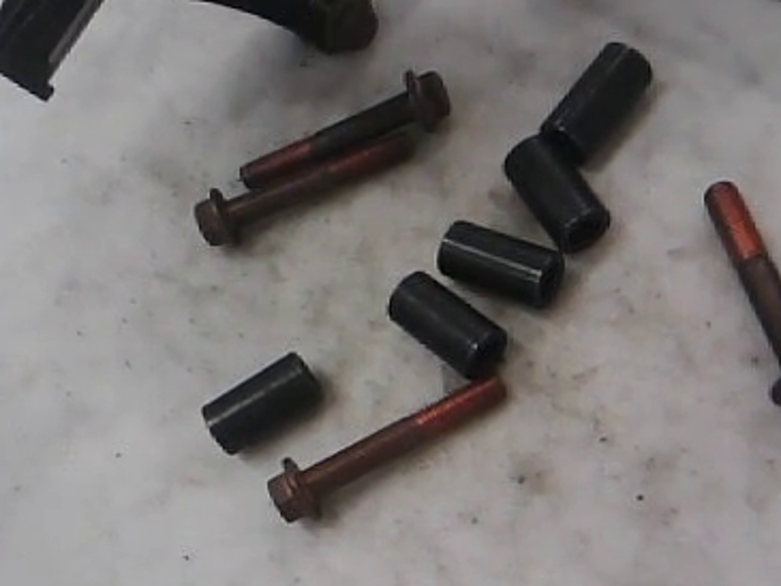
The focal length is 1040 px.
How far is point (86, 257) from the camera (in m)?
0.37
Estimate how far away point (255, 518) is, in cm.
31.9
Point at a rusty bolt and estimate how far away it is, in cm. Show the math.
Position in the image: (221, 217)
Edges: (199, 224), (408, 159)
Size in the image = sqrt((408 - 199)**2 + (224 - 159)**2) = 219 px
Actual size ~ 7.2 cm
Distance = focal length * actual size / size in the image = 1040 * 7.2 / 219 = 34.2 cm
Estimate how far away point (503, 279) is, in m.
0.30
